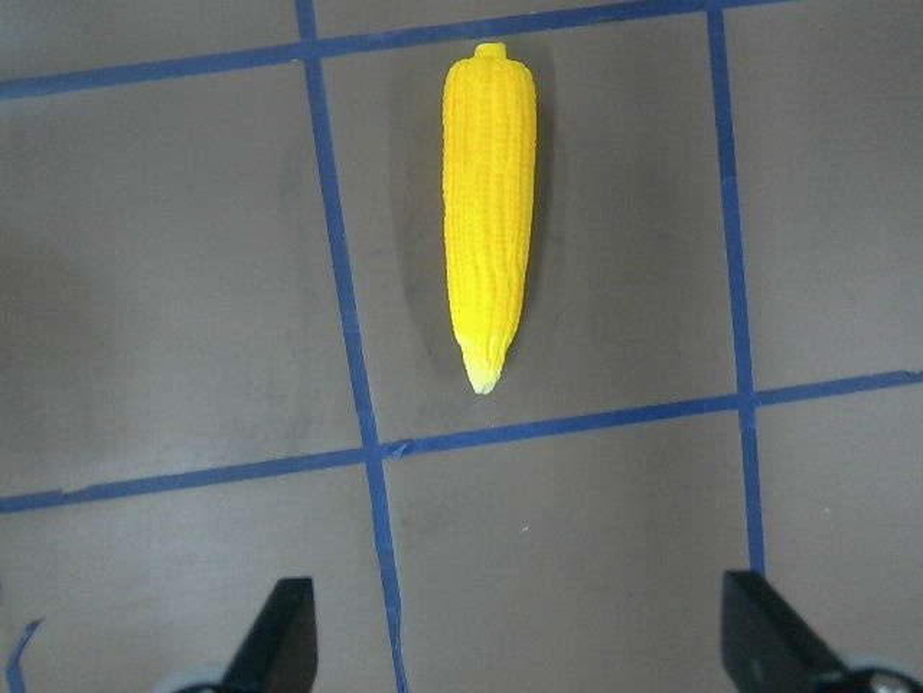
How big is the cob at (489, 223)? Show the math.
Physical size: about 19.1 cm
Endpoints: (489, 44), (489, 391)
Apparent size = 391 - 44 = 347 px
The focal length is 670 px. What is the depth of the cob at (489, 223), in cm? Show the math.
Distance = focal length * physical size / apparent size = 670 * 19.1 / 347 = 36.9 cm
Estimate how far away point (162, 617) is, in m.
0.426
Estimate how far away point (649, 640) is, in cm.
44.6
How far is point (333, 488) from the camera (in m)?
0.421
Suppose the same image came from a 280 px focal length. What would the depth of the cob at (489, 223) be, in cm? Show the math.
Distance = focal length * physical size / apparent size = 280 * 19.1 / 347 = 15.4 cm
